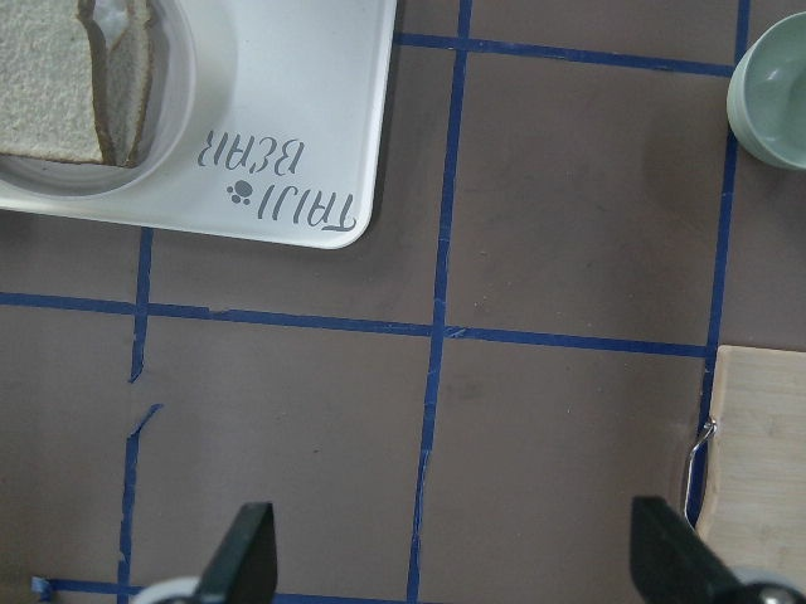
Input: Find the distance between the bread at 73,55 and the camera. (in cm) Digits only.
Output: 40.9
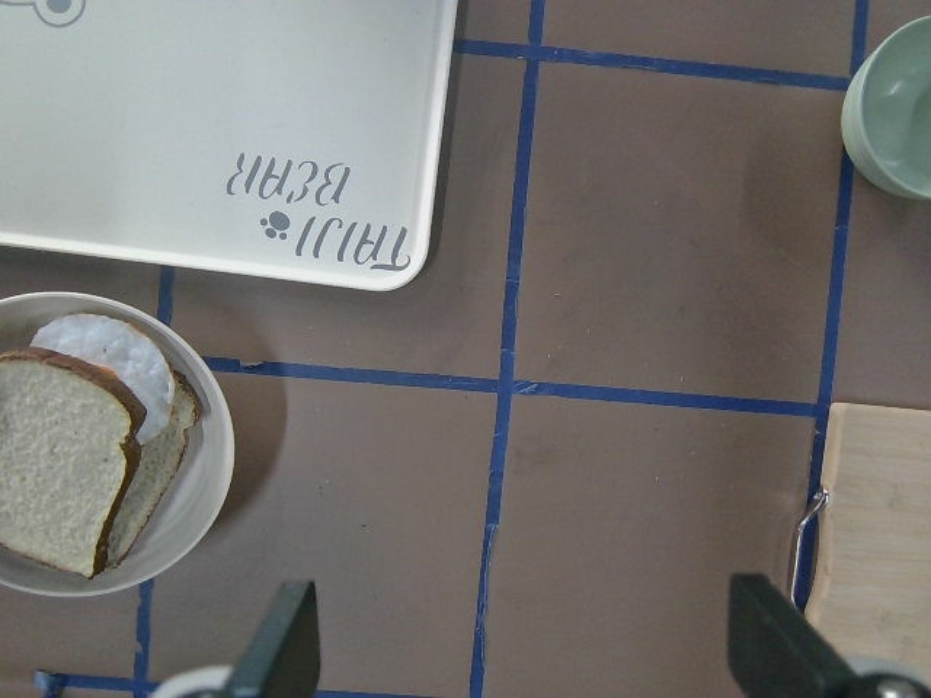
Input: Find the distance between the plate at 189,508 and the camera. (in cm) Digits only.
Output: 46.4
